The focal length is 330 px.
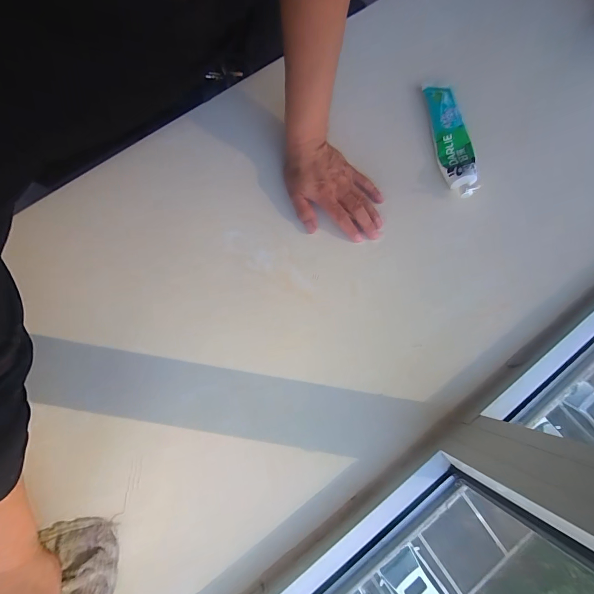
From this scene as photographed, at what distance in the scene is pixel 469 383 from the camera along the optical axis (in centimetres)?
46.1

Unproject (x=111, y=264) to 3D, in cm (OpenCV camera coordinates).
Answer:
(-26.1, -4.5, 45.8)

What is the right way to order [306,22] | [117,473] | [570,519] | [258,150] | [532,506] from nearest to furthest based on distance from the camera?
[570,519] → [532,506] → [306,22] → [117,473] → [258,150]

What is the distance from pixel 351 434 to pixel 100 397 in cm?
33.5

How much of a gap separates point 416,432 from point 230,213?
0.408m

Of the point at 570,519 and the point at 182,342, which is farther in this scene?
the point at 182,342

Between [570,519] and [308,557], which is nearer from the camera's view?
[570,519]

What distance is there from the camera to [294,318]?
47.9 cm

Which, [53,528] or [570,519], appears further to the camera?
[53,528]

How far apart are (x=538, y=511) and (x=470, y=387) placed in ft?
0.658

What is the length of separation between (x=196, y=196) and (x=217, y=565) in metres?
0.514

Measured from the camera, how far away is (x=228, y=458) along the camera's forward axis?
1.478 ft

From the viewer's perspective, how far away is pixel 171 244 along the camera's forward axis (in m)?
0.485

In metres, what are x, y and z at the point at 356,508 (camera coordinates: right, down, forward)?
(0.075, 0.266, 0.410)

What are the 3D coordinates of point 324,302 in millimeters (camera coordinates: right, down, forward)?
(42, 8, 484)

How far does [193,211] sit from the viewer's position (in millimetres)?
495

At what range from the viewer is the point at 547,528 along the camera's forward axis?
10.50 inches

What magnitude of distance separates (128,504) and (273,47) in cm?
68.0

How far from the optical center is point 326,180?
471mm

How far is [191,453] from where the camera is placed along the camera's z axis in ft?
1.453

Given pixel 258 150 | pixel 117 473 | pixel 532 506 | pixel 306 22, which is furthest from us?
pixel 258 150

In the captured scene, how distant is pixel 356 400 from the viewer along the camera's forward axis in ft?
1.491

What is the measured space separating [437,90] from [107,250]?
56.5cm
